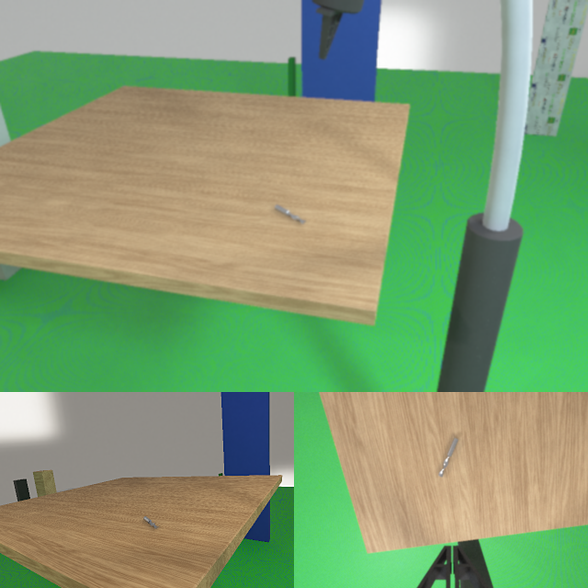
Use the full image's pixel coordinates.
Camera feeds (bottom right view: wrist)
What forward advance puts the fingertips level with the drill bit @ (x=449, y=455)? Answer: 285 millimetres
